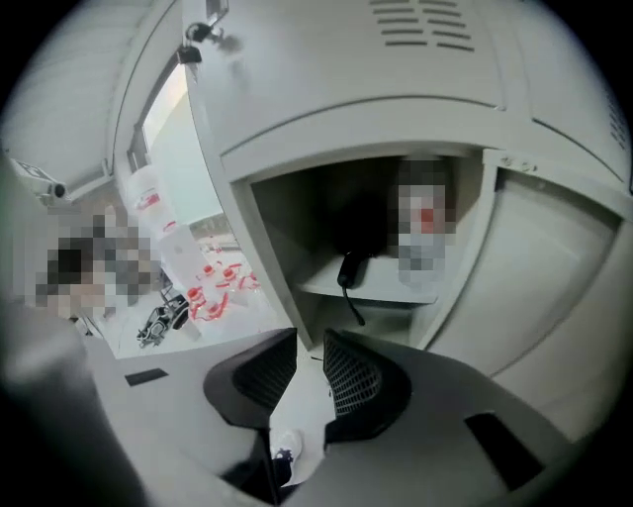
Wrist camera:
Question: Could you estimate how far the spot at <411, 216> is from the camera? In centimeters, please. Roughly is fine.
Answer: Depth: 18 cm.

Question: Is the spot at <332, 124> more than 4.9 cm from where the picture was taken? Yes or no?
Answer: yes

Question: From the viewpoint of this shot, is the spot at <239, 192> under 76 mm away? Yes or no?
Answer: no

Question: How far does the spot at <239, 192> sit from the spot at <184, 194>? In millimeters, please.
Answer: Around 1832 mm.

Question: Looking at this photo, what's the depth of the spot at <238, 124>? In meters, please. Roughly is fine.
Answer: Maybe 0.10 m.

